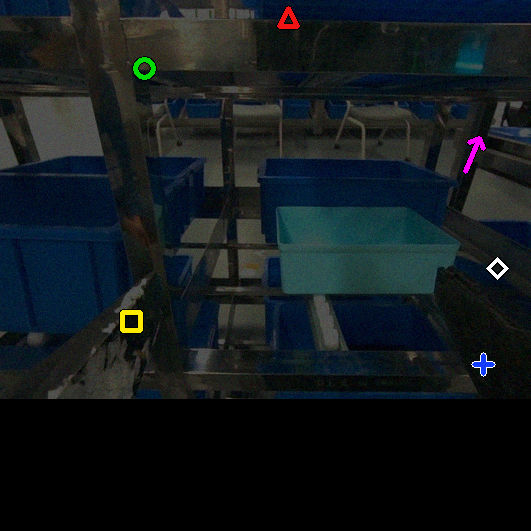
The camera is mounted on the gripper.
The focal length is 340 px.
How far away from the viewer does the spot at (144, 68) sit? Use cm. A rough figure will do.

26

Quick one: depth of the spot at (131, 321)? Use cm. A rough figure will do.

8

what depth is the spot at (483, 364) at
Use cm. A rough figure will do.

8

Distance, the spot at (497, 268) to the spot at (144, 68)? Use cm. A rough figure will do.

83

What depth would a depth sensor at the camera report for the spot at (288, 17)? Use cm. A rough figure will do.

28

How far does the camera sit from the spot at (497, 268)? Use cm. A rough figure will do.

76

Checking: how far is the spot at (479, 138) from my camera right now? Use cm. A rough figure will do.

99

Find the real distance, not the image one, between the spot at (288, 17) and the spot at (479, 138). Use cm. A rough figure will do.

93

